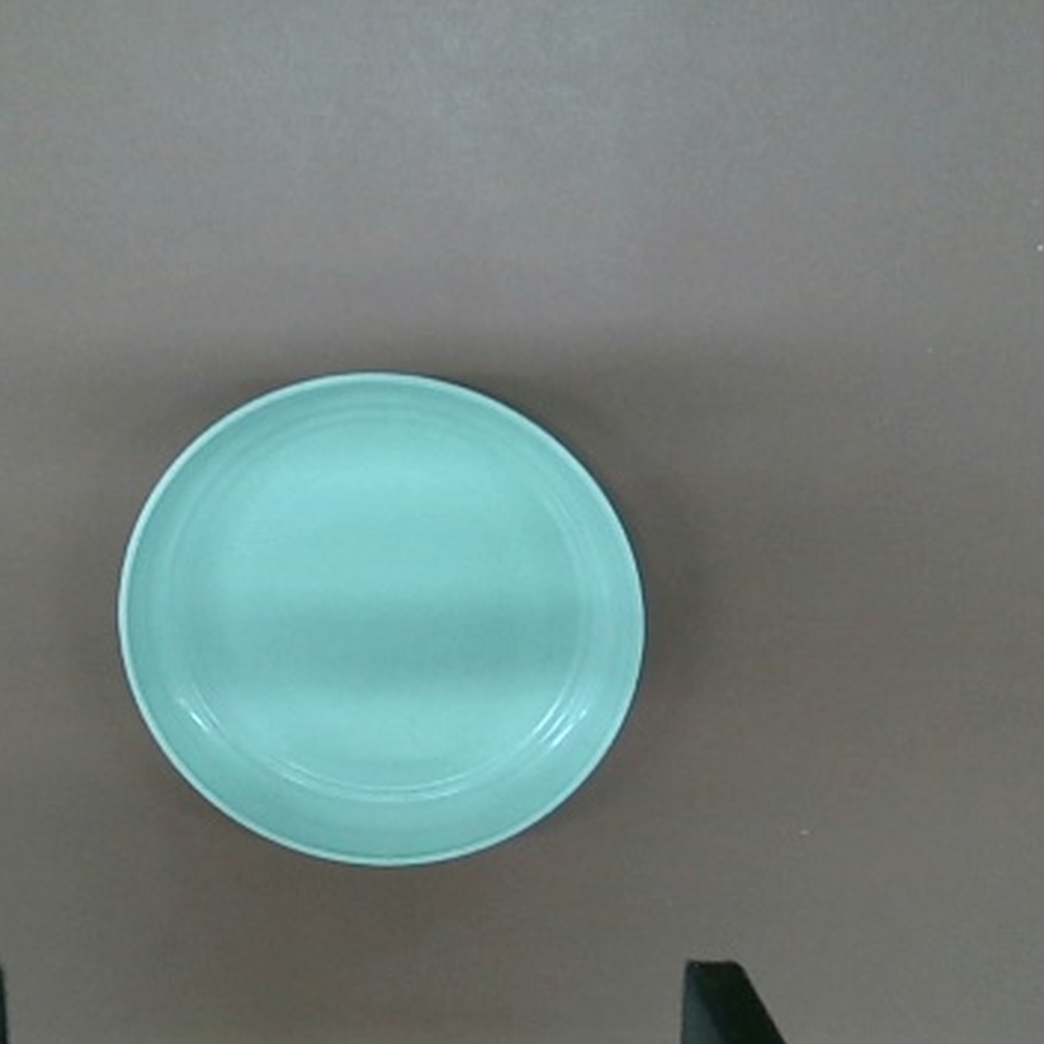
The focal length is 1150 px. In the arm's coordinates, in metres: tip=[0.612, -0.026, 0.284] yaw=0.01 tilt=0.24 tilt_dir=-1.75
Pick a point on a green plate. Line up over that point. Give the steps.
Green plate: at (385, 616)
Where the gripper would land: (425, 478)
Error right in the picture: about -0.017 m
Error up in the picture: about -0.056 m
Picture right, in the arm's axes = (cos(yaw), sin(yaw)) = (cos(0.01), sin(0.01)) = (1.000, 0.010)
Picture up, in the arm's axes = (-sin(yaw), cos(yaw)) = (-0.010, 1.000)
Move = error right * picture right + error up * picture up = -0.017 * (1.000, 0.010) + (-0.056) * (-0.010, 1.000) = (-0.016, -0.056) m
New position = tip + move = (0.612, -0.026) + (-0.016, -0.056) = (0.596, -0.082) m
Length of the move = sqrt((-0.016)^2 + (-0.056)^2) = 0.058 m
Lined up before moving (within 0.02 m)? 0.058 >= 0.02, so no
